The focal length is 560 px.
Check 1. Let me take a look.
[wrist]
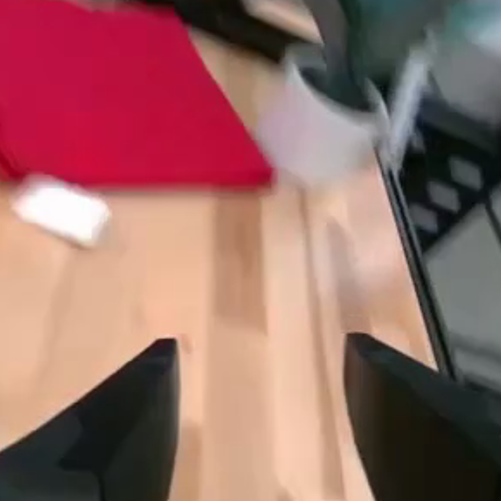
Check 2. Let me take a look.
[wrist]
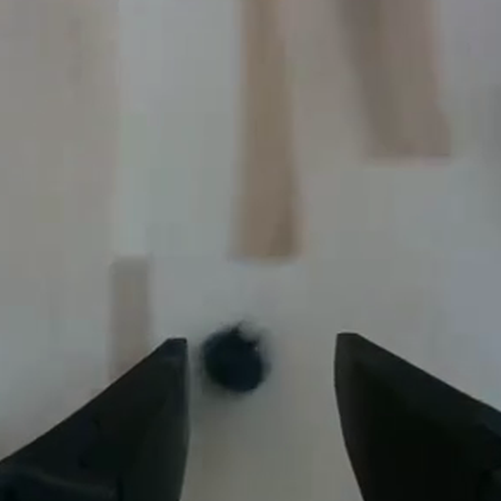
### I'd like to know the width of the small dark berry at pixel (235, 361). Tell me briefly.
Roughly 1.5 cm.

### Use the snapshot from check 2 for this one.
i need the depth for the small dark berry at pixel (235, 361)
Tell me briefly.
Depth: 12.4 cm.

